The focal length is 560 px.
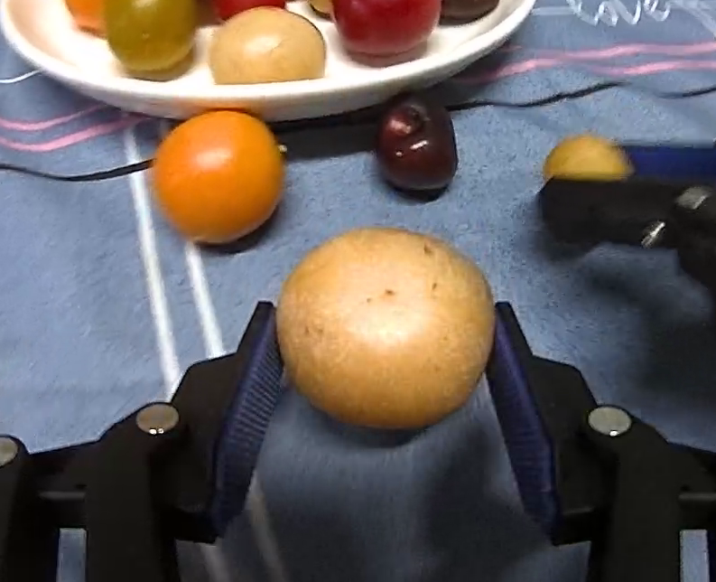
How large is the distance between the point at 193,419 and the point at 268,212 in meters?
0.082

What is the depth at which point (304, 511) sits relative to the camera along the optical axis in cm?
12.8

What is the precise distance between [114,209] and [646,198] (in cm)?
15.8

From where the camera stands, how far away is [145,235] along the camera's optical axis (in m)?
0.167

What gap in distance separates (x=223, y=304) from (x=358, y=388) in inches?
2.59

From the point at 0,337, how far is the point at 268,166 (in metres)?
0.097

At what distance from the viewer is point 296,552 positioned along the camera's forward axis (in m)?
0.122

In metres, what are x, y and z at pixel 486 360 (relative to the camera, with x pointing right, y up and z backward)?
(0.027, -0.015, -0.115)

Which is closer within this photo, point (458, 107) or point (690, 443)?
point (690, 443)

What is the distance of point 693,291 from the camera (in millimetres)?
163

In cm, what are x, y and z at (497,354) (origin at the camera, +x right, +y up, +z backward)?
(2.8, -1.4, -11.0)

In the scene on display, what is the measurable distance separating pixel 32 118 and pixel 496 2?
20.2 cm

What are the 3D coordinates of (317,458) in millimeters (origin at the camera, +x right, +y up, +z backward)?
(-10, -43, -135)

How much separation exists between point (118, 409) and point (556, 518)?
11.1 centimetres

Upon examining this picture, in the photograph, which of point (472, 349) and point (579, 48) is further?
point (579, 48)

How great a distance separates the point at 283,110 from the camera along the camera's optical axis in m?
0.161

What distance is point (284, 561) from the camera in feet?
0.396

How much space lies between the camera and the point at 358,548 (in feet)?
0.405

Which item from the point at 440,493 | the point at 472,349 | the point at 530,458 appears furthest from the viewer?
the point at 440,493

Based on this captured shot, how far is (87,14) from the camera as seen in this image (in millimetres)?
192

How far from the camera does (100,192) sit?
17.3cm

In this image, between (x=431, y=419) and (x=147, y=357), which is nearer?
(x=431, y=419)

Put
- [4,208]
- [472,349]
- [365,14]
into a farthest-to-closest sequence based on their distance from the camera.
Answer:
[365,14] > [4,208] > [472,349]
